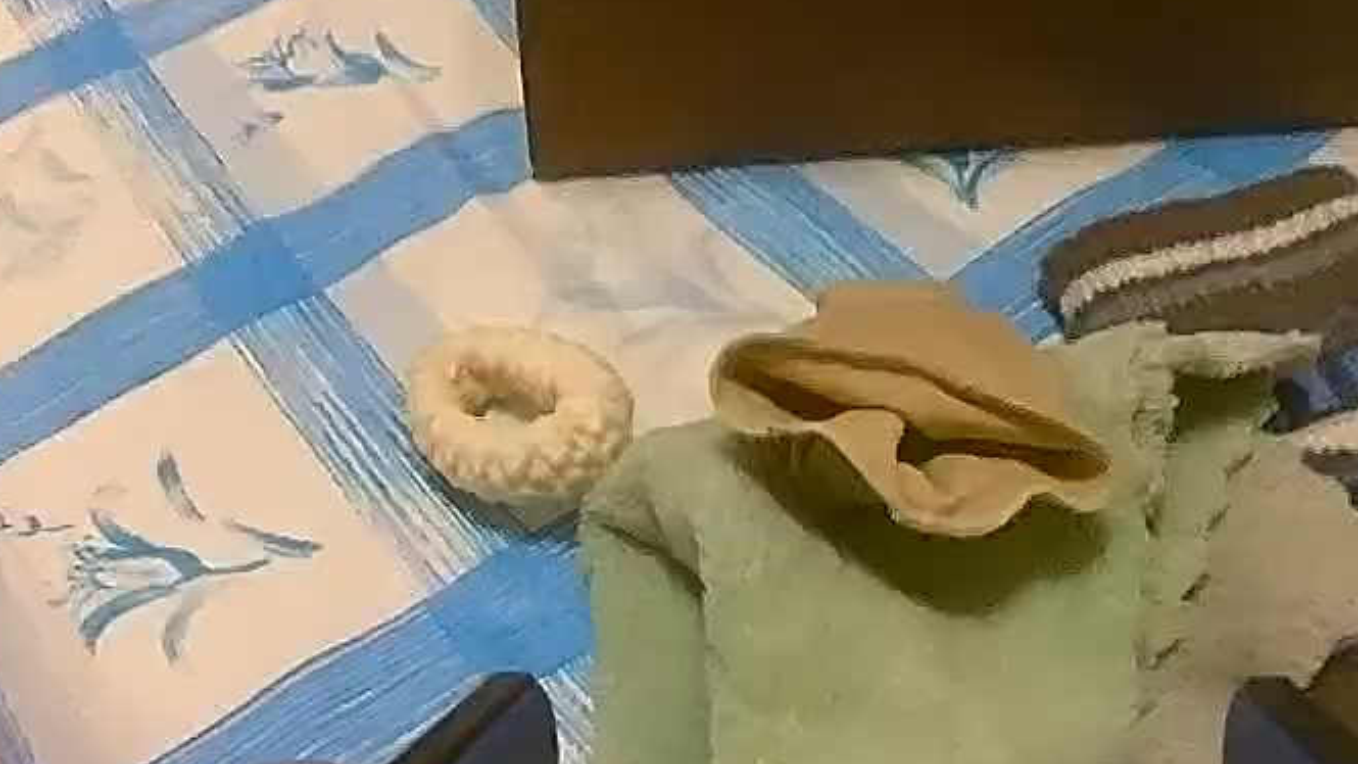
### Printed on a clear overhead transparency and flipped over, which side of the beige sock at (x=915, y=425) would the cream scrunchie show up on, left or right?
Right

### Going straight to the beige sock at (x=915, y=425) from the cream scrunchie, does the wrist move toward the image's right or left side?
Right

